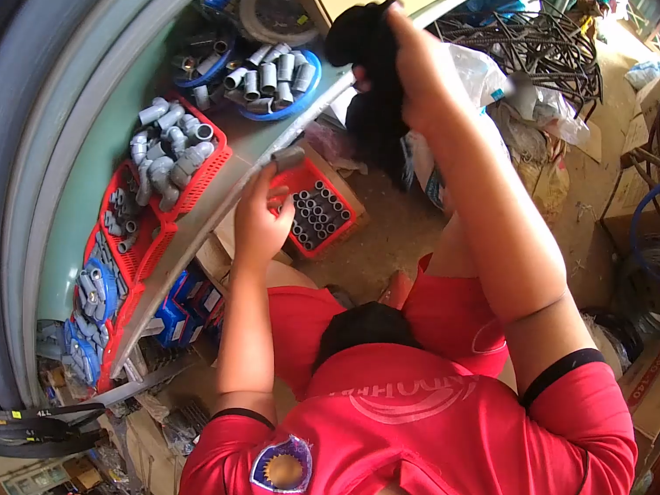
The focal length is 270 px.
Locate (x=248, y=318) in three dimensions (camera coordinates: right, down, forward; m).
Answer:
(-0.121, 0.105, 0.377)

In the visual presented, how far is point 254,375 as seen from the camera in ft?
1.195

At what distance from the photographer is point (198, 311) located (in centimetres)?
93.6

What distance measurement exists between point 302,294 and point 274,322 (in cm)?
8.0

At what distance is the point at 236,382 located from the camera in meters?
0.353

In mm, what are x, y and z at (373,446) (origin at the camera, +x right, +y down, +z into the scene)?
(38, 167, 178)

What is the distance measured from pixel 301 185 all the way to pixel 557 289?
755mm

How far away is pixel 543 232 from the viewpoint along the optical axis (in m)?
0.214

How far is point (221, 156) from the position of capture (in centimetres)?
45.8

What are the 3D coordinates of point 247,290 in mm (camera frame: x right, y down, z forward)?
(-119, 63, 377)

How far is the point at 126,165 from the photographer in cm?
51.5

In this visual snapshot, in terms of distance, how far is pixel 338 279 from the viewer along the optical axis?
3.671 ft

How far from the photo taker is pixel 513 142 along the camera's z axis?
0.831m

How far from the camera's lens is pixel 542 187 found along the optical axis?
81.1 cm
